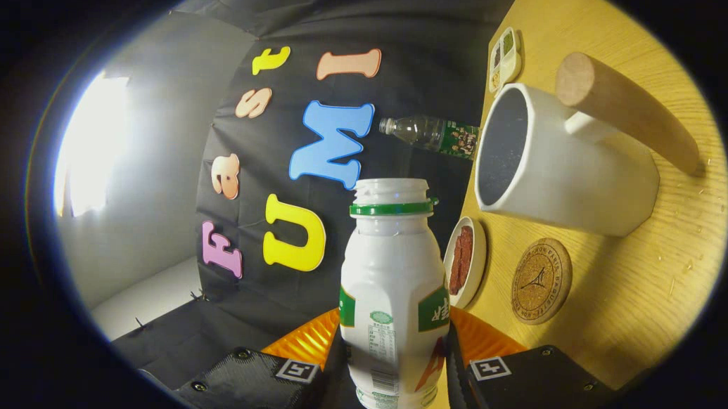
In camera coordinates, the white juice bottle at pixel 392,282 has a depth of 8.7 centimetres.
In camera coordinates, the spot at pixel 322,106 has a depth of 81.3 centimetres.
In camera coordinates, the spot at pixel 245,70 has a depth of 91.2 centimetres.
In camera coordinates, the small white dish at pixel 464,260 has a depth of 32.6 centimetres.
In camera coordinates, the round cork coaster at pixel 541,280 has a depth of 12.9 centimetres.
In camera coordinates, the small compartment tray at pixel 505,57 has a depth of 29.5 centimetres.
